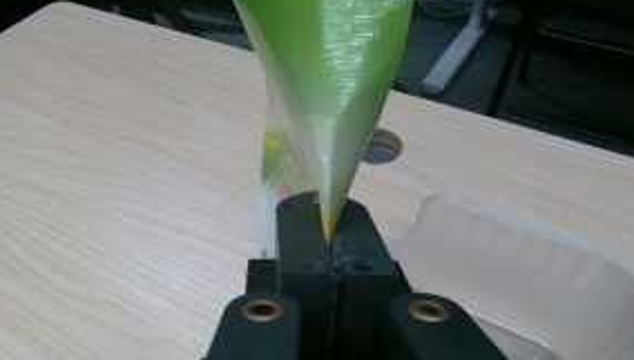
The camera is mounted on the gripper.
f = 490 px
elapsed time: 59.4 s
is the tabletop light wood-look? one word Yes
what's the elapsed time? The elapsed time is 59.4 s.
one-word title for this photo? Gripping
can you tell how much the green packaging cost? No, the photo doesn't show what it cost.
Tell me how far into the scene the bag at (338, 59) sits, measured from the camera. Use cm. 9.5cm.
